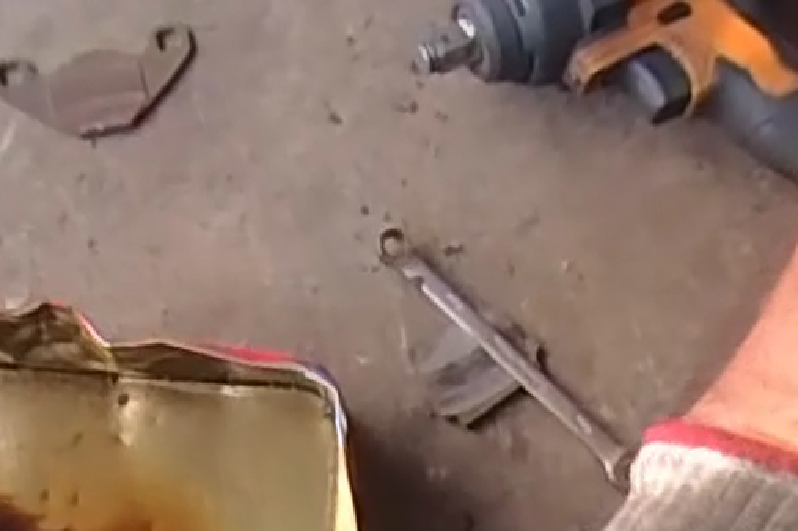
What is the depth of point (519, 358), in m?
0.48
